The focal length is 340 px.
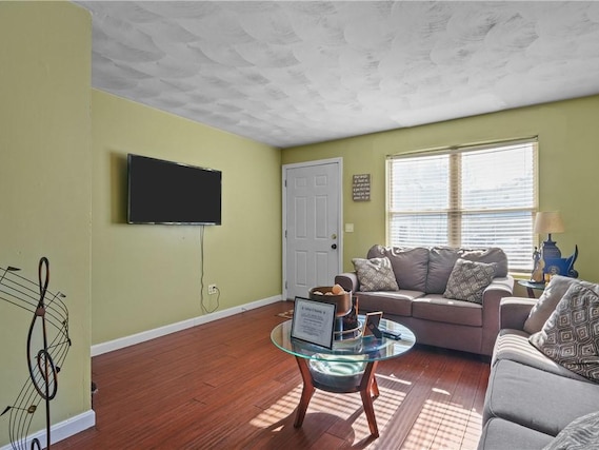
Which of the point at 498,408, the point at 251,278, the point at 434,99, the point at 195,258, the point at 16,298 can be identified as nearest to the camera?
the point at 498,408

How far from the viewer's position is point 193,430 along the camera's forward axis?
6.37ft

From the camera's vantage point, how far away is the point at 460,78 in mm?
2813

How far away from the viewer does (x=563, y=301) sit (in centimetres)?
181

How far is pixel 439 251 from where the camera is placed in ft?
12.0

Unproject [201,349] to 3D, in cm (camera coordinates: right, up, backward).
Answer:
(-91, -117, -321)

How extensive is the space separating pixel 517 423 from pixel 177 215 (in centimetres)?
335

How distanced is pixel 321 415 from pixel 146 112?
3212 millimetres

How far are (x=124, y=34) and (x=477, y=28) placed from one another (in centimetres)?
227

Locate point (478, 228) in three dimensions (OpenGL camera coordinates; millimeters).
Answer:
(2030, -36, -3757)

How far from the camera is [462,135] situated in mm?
3820

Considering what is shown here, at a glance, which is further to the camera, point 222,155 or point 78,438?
point 222,155

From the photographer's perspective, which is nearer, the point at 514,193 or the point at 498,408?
the point at 498,408

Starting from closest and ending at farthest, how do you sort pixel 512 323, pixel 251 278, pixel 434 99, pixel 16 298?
1. pixel 16 298
2. pixel 512 323
3. pixel 434 99
4. pixel 251 278

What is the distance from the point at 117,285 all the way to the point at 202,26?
2406mm

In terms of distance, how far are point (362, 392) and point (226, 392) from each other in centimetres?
101

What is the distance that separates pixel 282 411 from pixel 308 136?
3.44 m

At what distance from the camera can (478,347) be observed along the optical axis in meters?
2.82

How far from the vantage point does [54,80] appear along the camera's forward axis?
1892 millimetres

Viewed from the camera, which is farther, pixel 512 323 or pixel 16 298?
pixel 512 323

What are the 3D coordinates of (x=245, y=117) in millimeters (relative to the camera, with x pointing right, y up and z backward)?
(-597, 1204, -3818)

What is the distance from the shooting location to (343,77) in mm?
2814

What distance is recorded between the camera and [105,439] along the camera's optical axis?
1873mm
